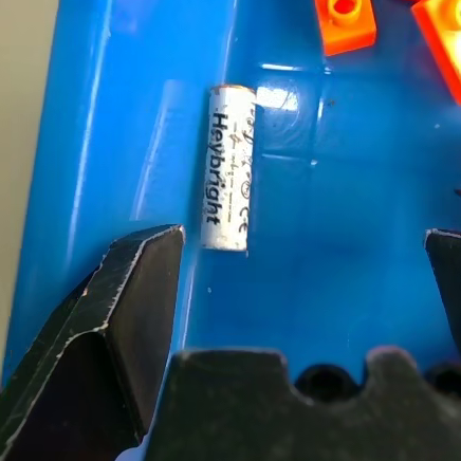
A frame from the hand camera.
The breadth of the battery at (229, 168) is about 0.014 metres.
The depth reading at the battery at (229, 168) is 0.127 metres.
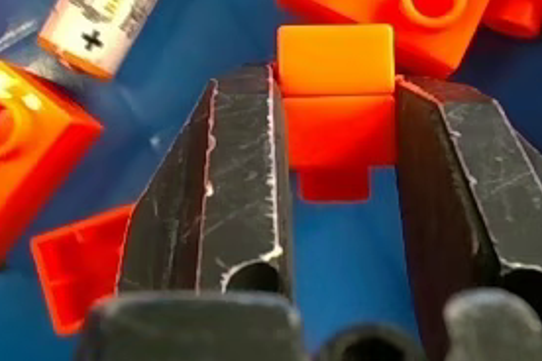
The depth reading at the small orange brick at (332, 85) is 0.108 metres.
